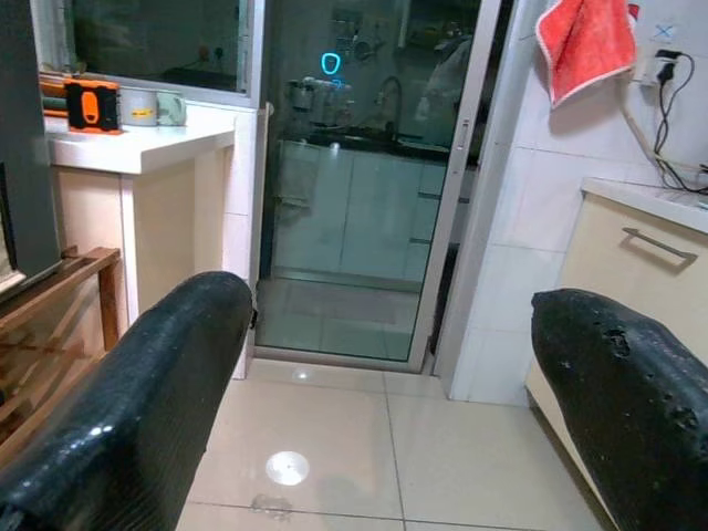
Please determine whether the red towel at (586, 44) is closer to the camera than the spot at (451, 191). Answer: Yes.
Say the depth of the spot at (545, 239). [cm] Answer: Depth: 114.1 cm.
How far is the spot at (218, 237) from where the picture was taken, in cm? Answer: The spot at (218, 237) sits about 110.5 cm away.
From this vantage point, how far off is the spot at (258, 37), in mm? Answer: It's 1073 mm away.
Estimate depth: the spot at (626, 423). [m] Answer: Looks like 0.070 m.
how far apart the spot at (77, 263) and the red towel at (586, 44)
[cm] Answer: I get 102.0 cm.
